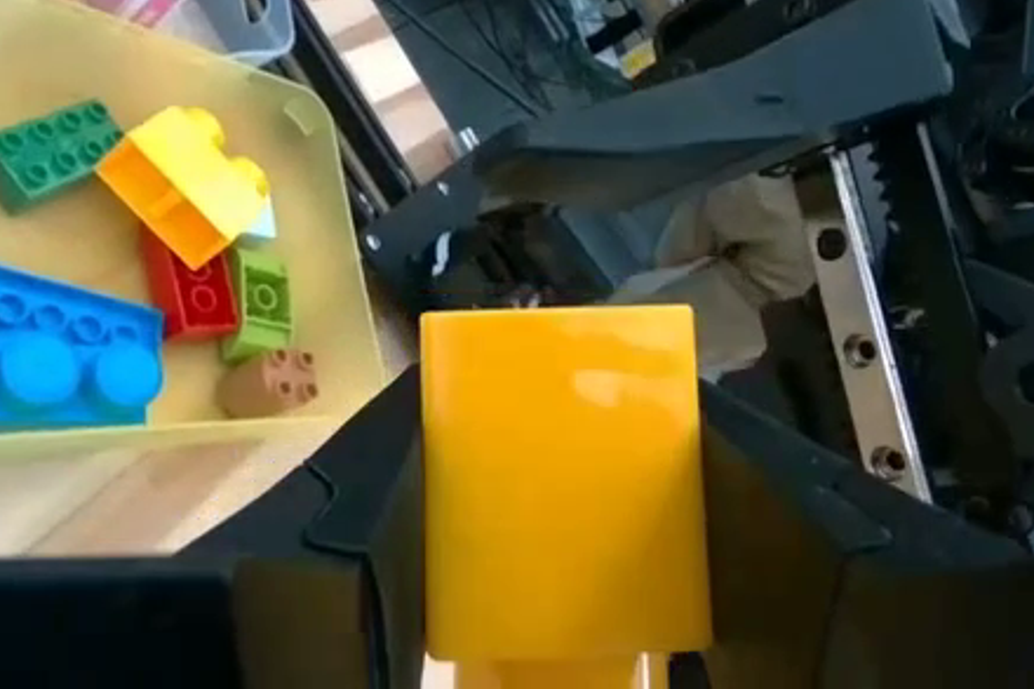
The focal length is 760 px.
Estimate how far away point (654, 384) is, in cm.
8.7
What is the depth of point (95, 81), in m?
0.362
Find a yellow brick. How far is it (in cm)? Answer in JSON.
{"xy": [562, 417], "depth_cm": 8.6}
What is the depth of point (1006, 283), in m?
0.132
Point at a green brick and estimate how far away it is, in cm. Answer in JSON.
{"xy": [36, 158], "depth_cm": 33.2}
